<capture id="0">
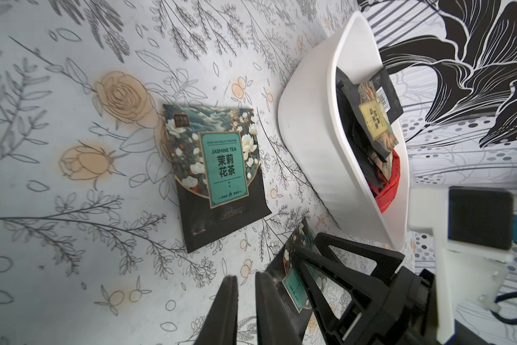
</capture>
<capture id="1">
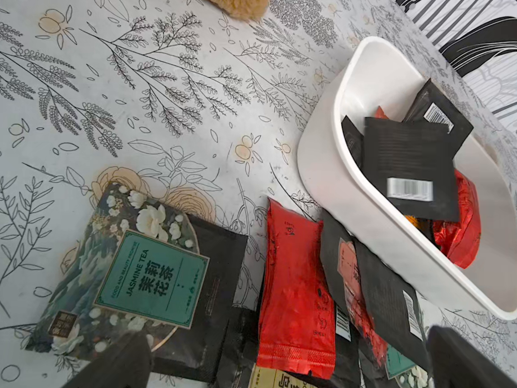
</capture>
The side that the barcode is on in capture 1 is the right.
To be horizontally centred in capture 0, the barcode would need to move left.
